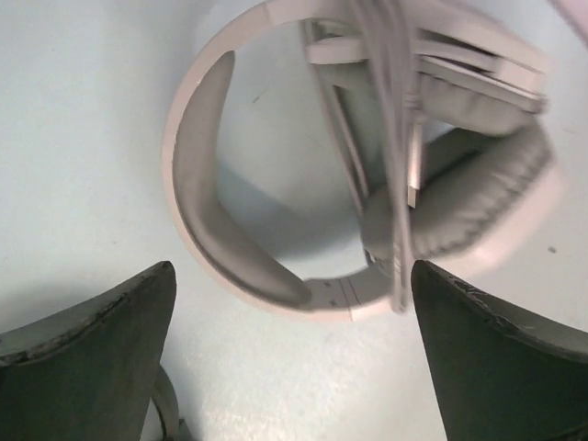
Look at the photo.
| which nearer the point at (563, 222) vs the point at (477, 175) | the point at (477, 175) |
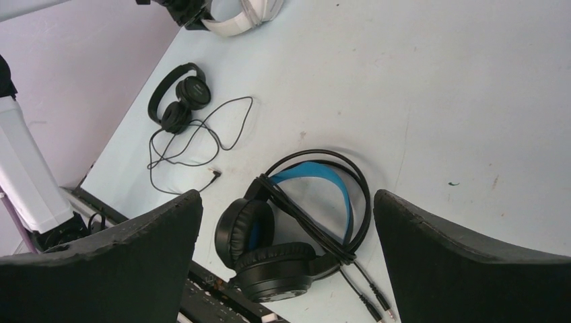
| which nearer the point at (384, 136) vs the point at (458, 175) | the point at (458, 175) |
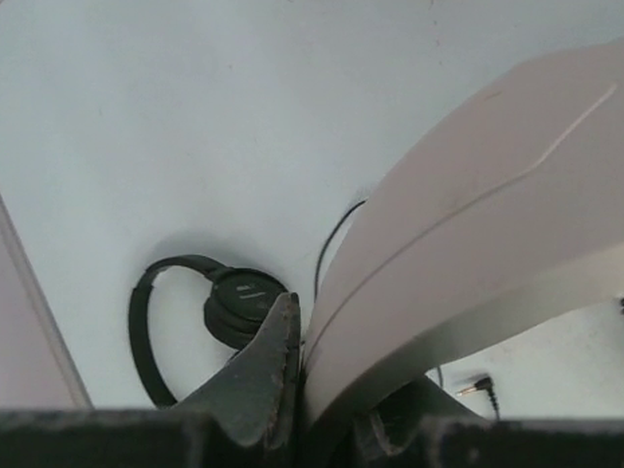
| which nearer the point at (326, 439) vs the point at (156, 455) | the point at (156, 455) |
